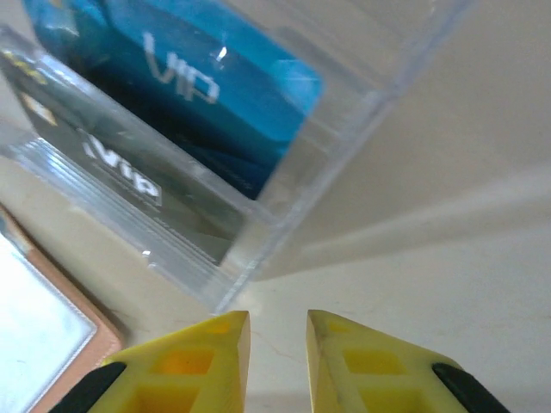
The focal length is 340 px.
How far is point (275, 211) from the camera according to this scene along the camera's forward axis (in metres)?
0.128

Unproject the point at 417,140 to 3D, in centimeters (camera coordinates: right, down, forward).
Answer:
(4.8, -2.2, 11.3)

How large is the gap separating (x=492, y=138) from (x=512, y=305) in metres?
0.061

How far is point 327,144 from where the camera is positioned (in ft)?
0.388

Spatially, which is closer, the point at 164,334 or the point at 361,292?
the point at 361,292

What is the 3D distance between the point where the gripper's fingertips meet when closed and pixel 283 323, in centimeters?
4.8

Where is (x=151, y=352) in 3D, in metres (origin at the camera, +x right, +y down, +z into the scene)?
(-0.024, 0.029, 0.067)

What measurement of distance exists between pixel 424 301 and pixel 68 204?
0.491 ft

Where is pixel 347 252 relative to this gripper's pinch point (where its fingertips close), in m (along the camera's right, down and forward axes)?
(0.026, -0.016, 0.033)

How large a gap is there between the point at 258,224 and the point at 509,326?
10.0 centimetres

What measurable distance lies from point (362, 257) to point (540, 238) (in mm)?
59

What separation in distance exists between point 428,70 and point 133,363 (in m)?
0.114

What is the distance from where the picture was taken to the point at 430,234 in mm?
120

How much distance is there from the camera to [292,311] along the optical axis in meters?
0.137

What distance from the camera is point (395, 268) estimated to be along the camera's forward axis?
0.125 m

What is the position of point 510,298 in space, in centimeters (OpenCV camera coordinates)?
(8.5, 3.3, 12.0)

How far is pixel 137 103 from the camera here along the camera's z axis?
8.8cm

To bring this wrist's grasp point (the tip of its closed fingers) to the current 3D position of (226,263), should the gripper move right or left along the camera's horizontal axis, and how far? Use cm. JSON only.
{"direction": "left", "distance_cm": 2.0}

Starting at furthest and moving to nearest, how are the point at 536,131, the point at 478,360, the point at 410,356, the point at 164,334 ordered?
the point at 164,334 → the point at 478,360 → the point at 536,131 → the point at 410,356

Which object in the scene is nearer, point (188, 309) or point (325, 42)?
point (325, 42)

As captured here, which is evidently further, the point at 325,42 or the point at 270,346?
the point at 270,346

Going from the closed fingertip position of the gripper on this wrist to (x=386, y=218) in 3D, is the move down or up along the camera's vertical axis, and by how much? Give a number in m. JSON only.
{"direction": "up", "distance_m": 0.029}

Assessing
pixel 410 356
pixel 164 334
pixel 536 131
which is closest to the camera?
pixel 410 356

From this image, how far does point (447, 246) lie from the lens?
0.393ft

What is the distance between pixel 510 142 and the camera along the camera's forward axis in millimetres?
108

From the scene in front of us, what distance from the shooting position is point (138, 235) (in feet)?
0.461
